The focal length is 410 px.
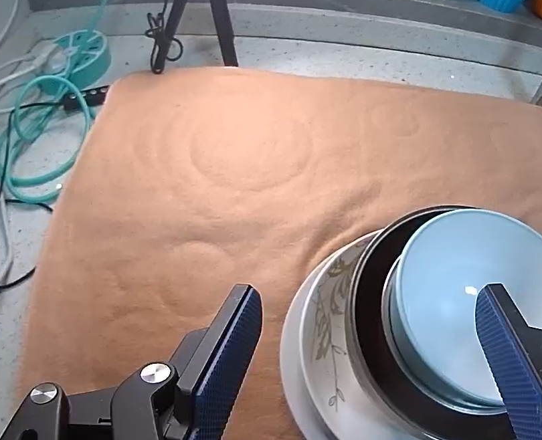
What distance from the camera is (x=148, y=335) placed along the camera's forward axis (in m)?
0.289

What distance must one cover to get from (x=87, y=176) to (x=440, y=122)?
0.373m

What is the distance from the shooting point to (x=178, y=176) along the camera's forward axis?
1.207 ft

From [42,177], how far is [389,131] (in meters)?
0.379

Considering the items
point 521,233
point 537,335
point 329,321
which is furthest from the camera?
point 329,321

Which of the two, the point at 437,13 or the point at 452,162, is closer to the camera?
the point at 452,162

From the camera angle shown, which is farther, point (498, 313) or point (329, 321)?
point (329, 321)

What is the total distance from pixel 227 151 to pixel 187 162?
0.040 m

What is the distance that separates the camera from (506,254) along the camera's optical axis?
19.4 centimetres

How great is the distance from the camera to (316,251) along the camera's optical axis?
327 millimetres

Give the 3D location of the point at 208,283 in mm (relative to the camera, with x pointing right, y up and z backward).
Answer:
(-49, -49, -313)

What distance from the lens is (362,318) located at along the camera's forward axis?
190 mm

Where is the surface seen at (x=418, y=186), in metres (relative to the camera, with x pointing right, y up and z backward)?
(0.137, 0.031, -0.364)

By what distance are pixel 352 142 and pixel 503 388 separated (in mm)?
336

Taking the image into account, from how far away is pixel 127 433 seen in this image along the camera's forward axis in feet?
0.217

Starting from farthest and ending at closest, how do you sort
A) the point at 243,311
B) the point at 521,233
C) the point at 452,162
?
1. the point at 452,162
2. the point at 521,233
3. the point at 243,311

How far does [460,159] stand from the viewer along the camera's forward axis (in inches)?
15.18

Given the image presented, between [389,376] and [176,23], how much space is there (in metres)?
0.430

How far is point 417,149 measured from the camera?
393 mm

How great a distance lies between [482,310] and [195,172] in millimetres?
302

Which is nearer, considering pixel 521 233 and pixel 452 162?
pixel 521 233

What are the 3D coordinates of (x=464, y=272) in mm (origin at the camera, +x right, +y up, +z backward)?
(95, -28, -189)

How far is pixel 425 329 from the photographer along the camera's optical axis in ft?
0.547
